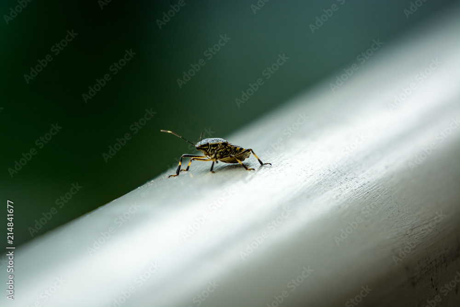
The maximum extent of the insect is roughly 1.0 inches.
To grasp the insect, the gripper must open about 0.3 inches.
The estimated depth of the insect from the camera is 3.3 inches.
